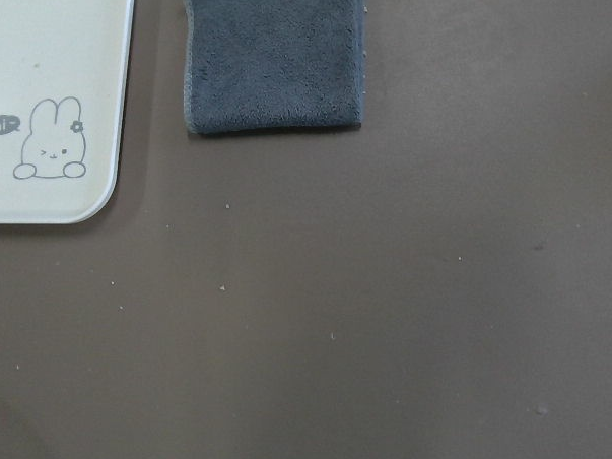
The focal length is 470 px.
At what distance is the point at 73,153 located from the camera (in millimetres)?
347

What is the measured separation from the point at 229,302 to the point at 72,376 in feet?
0.398

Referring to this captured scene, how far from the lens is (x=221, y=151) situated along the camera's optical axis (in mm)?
330

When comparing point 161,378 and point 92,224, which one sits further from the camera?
point 92,224

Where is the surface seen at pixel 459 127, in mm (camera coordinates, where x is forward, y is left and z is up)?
(304, -100, 66)

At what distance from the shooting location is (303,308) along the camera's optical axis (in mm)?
303

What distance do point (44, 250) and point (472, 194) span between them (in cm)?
30.1

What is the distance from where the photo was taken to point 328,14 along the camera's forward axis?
1.052ft

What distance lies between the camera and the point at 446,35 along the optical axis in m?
0.316

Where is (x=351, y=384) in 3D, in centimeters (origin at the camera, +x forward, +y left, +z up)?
(29.0, -2.8, -9.5)

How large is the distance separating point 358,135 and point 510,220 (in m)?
0.110

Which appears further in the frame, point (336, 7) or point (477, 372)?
point (336, 7)

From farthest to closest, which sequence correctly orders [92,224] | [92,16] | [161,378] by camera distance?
[92,16], [92,224], [161,378]

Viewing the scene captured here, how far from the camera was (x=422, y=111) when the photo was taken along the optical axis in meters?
0.310

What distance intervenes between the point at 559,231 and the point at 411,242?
88 mm

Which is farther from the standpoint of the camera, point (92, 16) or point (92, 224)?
point (92, 16)

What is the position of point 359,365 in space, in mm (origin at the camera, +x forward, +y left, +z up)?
(291, -33, -84)

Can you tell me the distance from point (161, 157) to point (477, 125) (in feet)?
0.714

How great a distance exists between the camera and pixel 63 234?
34.0cm

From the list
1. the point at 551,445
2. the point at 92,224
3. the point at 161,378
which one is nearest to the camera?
the point at 551,445

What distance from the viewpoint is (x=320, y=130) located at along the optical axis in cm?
32.0

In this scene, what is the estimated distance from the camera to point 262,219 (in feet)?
1.040

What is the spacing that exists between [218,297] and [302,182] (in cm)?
9.5
